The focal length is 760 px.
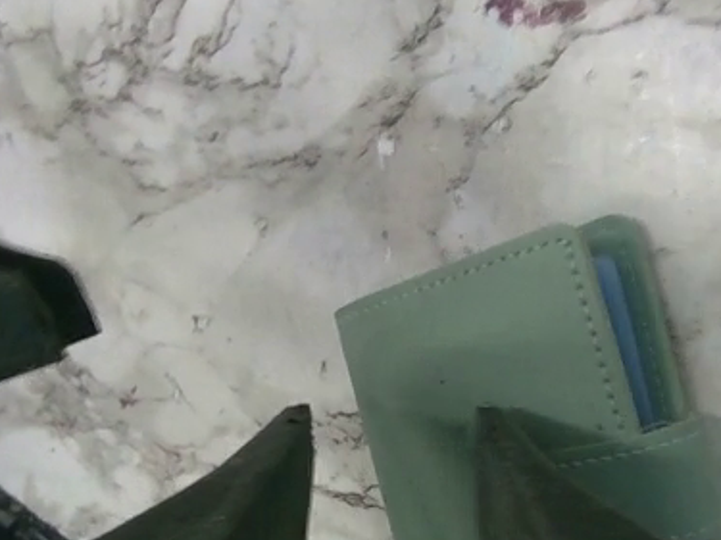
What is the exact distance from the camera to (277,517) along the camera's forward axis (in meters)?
0.11

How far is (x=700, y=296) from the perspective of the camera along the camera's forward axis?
5.60 inches

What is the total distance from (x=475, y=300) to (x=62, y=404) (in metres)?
0.24

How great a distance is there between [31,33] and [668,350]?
0.29 m

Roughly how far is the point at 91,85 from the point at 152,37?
0.141 ft

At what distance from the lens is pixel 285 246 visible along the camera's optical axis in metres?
0.23

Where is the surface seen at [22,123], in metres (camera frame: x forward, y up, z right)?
(0.339, 0.062, -0.144)

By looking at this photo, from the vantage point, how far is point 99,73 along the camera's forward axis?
293mm

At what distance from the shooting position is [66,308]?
0.464 ft

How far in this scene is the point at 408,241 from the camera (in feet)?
0.63

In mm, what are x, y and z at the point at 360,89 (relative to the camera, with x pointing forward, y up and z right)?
(202, 47, 0)

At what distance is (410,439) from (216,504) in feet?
0.26

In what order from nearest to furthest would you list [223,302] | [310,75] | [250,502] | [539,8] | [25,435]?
[250,502] < [539,8] < [310,75] < [223,302] < [25,435]

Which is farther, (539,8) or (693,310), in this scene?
(539,8)

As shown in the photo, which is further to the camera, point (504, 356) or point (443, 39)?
point (443, 39)

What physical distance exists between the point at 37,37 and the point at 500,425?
0.28 metres

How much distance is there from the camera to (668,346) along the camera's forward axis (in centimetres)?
14.2

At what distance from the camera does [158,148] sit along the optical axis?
0.880 feet

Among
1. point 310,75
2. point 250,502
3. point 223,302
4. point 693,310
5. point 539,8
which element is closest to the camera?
point 250,502

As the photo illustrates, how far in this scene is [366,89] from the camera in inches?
7.92

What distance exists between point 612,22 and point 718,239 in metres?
0.05

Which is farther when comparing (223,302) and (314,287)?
(223,302)

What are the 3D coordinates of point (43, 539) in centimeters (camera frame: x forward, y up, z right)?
(34.3, -12.2, -14.3)
